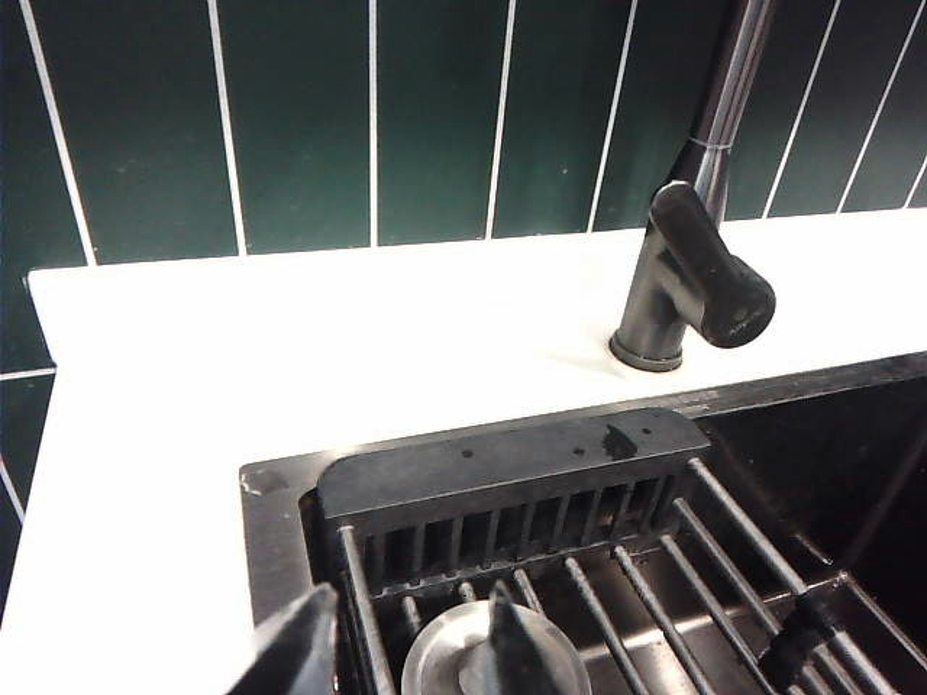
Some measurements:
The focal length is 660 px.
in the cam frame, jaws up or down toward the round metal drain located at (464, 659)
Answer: down
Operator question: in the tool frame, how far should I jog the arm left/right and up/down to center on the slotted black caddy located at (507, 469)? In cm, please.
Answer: right 2.3 centimetres, down 13.4 centimetres
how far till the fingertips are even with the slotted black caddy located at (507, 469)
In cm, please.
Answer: 19.6 centimetres
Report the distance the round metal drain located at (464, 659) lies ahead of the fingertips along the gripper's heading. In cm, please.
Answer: 13.3 centimetres
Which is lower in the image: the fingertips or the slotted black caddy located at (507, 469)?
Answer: the fingertips
